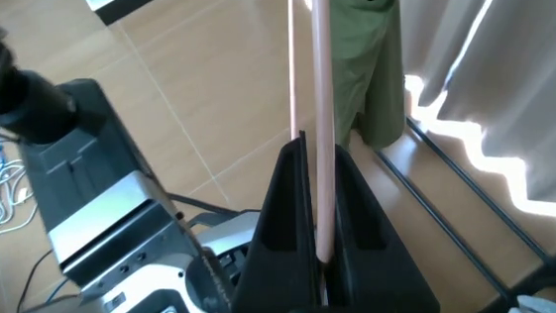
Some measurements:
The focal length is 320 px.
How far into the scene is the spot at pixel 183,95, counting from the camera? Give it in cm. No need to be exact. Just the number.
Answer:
139
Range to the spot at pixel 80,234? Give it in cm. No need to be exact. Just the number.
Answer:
40
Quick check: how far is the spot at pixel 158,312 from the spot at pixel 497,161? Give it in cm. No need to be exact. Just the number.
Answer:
102
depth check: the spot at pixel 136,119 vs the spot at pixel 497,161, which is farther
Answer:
spot at pixel 136,119
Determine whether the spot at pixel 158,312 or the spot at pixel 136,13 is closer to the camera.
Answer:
spot at pixel 158,312
